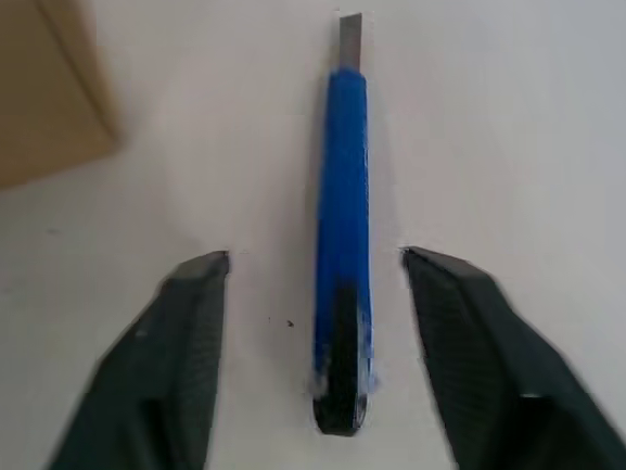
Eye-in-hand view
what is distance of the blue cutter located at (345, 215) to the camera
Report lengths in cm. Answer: About 12.7 centimeters from the camera.
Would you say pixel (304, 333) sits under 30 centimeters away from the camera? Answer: Yep
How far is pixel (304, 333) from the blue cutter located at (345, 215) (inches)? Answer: My estimate is 1.4 inches.
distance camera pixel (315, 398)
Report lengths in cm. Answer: The camera is 10.3 centimeters from pixel (315, 398).
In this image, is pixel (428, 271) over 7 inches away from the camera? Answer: Nope
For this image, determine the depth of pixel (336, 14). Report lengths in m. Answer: About 0.171 meters from the camera.
